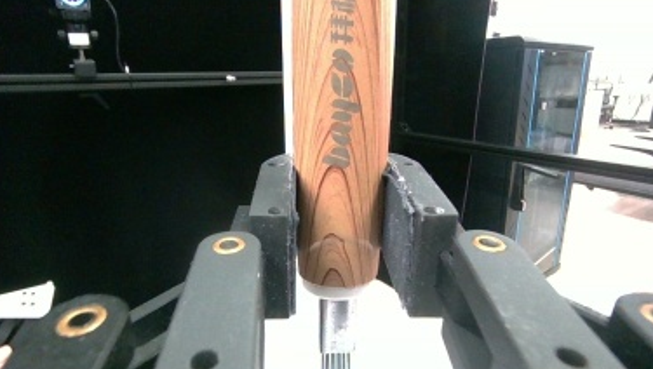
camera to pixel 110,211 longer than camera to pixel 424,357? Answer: Yes
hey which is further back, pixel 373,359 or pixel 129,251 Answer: pixel 129,251
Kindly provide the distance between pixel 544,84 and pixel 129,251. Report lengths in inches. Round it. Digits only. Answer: 60
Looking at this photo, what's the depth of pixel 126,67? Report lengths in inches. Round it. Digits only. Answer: 37
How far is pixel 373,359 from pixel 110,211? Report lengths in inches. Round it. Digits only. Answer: 32
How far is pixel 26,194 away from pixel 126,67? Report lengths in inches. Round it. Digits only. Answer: 15
